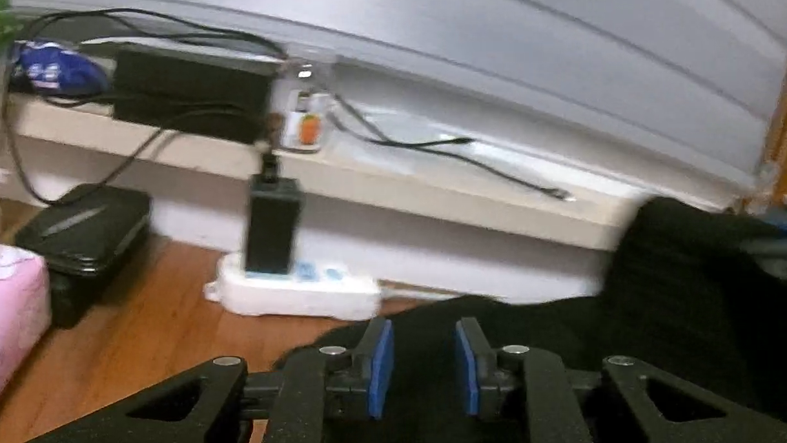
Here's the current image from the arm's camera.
Is the black adapter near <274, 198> too wide to fit between gripper fingers opened all the way to 2.2 centimeters? True or false?
Answer: True
How must the white power strip near <314, 288> translate in the camera frame (left/right, up/down, forward/back) to arrive where the black adapter near <274, 198> is? Use centimetres. Round it. Use signs: + is right and up and forward.
Answer: (-2, 7, -3)
